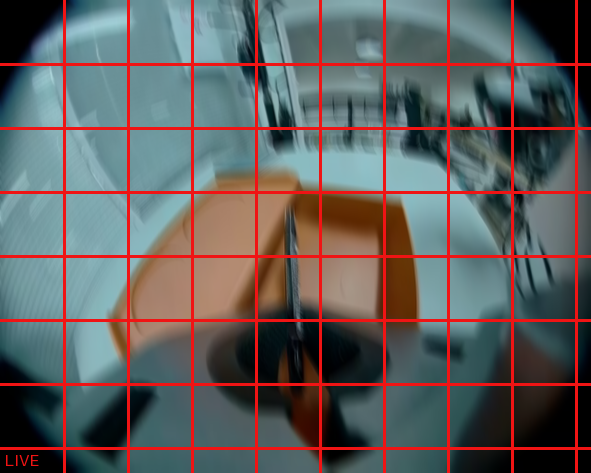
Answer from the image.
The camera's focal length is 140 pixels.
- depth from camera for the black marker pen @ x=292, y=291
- About 4.3 inches.
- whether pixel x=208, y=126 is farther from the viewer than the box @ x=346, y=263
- yes
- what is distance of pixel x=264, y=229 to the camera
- Somewhere near 4.9 inches.
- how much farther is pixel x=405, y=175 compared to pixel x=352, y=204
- by 4.2 inches
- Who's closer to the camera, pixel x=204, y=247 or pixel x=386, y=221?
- Pixel x=204, y=247, it seems.
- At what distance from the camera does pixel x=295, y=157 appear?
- Looks like 16.0 inches.
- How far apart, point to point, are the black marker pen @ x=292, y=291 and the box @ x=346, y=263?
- It's about 3.2 inches.
